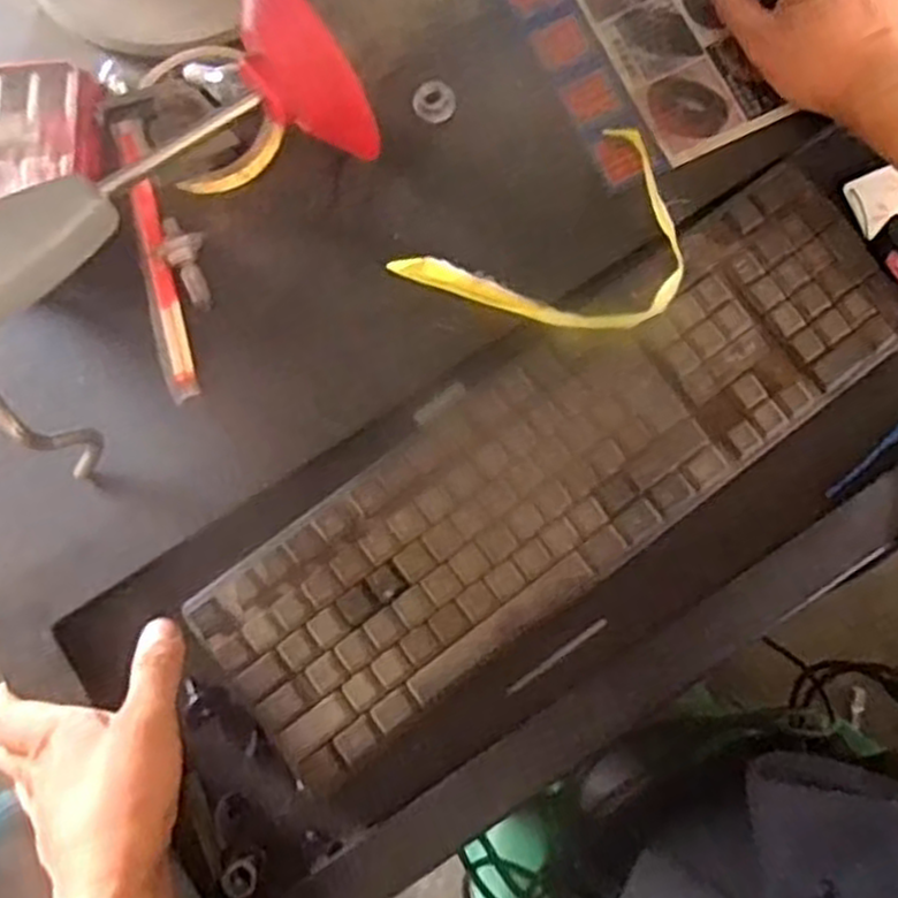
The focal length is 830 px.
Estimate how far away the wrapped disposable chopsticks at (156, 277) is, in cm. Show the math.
Endpoints: (124, 119), (186, 401)
Physical size ≈ 16.8 cm
Size in the image = sqrt((186 - 124)^2 + (401 - 119)^2) = 289 px
Depth = focal length * physical size / size in the image = 830 * 16.8 / 289 = 48.2 cm
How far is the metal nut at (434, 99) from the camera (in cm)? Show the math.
Endpoints: (434, 79), (434, 125)
Physical size ≈ 2.8 cm
Size in the image = 125 - 79 = 46 px
Depth = focal length * physical size / size in the image = 830 * 2.8 / 46 = 50.5 cm
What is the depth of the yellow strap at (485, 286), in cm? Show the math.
Endpoints: (394, 275), (636, 129)
Physical size ≈ 16.1 cm
Size in the image = sqrt((636 - 394)^2 + (275 - 129)^2) = 283 px
Depth = focal length * physical size / size in the image = 830 * 16.1 / 283 = 47.2 cm
